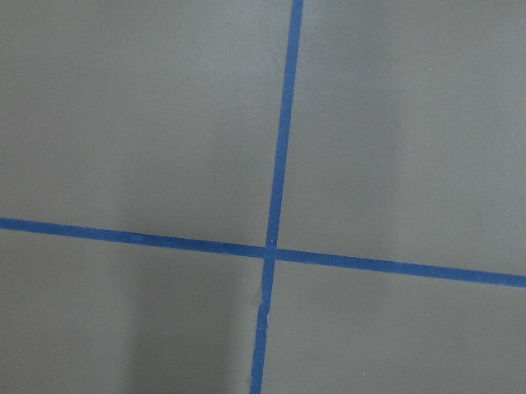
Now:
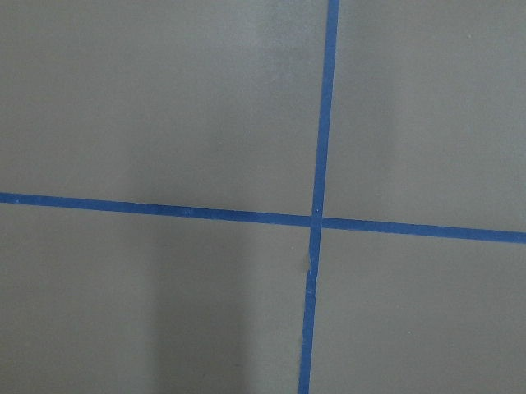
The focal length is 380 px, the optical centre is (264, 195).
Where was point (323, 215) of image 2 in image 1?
[277, 246]
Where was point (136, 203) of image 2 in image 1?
[83, 227]
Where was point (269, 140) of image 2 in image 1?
[224, 167]
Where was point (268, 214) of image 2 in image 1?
[220, 244]
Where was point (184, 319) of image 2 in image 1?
[127, 353]
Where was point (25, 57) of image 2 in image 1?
out of view
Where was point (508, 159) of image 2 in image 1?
[469, 195]
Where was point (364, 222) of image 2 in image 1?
[320, 255]
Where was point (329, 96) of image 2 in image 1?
[287, 124]
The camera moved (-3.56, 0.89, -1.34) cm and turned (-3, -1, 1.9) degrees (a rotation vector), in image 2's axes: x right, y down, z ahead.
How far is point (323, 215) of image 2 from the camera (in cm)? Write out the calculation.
In image 1: (277, 246)
Lens distortion: small
Corrected for the turn = (277, 246) rotated by (3, 1, -1.9) degrees = (285, 225)
Shift in x = 285 − 323 = -38 px
Pixels from centre = 285 − 264 = 21 px
Depth = (focal length × move right − pixels from centre × move ahead) ÷ shift = (380 × (-3.56) − 21 × (-1.34)) ÷ (-38) = (-1352.8 − (-28.14)) ÷ (-38) = -1324.66 ÷ (-38) = 34.9 cm
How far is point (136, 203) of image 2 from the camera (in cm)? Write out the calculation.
In image 1: (83, 227)
Lens distortion: small
Corrected for the turn = (83, 227) rotated by (3, 1, -1.9) degrees = (92, 213)
Shift in x = 92 − 136 = -44 px
Pixels from centre = 92 − 264 = -172 px
Depth = (focal length × move right − pixels from centre × move ahead) ÷ shift = (380 × (-3.56) − (-172) × (-1.34)) ÷ (-44) = (-1352.8 − 230.48) ÷ (-44) = -1583.28 ÷ (-44) = 36.0 cm
